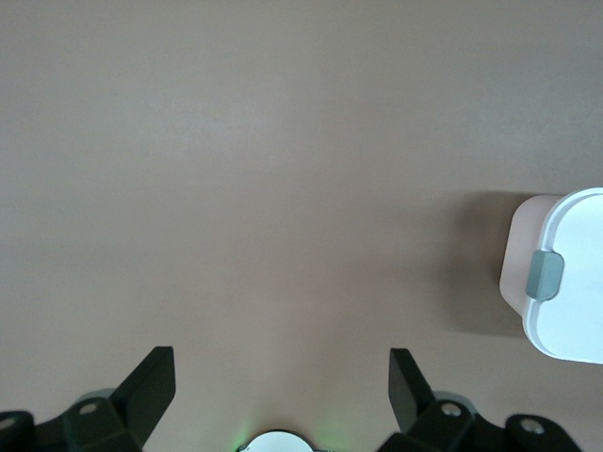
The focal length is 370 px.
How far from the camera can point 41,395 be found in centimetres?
72.3

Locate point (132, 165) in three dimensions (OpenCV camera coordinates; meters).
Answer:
(-0.296, -0.111, 0.624)

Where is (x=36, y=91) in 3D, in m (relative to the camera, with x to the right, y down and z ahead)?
(-0.450, -0.232, 0.608)

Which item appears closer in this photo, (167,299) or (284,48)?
(284,48)

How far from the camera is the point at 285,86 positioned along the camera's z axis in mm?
587

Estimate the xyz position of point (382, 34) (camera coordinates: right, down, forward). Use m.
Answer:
(0.122, -0.305, 0.565)

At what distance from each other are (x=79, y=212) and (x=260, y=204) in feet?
1.069

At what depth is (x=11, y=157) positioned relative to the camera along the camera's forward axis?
632mm

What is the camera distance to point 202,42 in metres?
0.580

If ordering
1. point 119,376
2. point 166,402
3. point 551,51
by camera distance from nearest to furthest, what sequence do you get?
1. point 166,402
2. point 551,51
3. point 119,376

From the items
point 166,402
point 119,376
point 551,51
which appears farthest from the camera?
point 119,376

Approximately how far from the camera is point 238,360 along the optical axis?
688 mm

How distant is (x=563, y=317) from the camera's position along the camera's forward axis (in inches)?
19.10

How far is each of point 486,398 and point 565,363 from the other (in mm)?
154

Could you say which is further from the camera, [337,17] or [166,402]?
[337,17]

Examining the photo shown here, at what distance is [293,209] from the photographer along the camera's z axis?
62.6 centimetres

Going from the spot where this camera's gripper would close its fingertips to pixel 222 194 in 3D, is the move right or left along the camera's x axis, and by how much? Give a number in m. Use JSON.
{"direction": "left", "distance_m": 0.130}

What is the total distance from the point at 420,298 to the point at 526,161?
28.7cm

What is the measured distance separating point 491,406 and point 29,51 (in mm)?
1022

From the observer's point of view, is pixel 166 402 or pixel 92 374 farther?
pixel 92 374

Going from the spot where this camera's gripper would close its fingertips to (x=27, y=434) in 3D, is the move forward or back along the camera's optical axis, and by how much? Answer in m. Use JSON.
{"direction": "back", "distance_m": 0.066}

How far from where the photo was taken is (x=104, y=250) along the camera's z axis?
65.7cm

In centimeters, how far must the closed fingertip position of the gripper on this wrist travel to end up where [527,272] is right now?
47.9

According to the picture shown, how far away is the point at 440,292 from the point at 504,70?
14.80 inches

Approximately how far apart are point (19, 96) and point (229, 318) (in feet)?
1.711

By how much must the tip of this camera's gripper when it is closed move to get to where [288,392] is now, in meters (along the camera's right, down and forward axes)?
(-0.020, 0.248, 0.532)

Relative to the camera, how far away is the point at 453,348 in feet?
2.173
